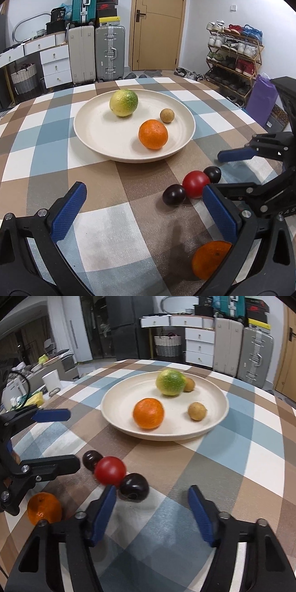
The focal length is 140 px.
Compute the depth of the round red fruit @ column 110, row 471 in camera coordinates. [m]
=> I'd say 0.122 m.
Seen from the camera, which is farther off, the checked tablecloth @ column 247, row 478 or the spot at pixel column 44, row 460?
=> The checked tablecloth @ column 247, row 478 is the more distant one.
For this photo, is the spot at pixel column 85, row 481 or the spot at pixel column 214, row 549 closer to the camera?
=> The spot at pixel column 214, row 549, by the look of it.
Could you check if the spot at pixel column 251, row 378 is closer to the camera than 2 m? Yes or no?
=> Yes.
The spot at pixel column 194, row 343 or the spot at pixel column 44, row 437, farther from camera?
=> The spot at pixel column 194, row 343 lies farther out.
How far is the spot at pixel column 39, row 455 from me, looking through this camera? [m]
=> 0.184 m, roughly.
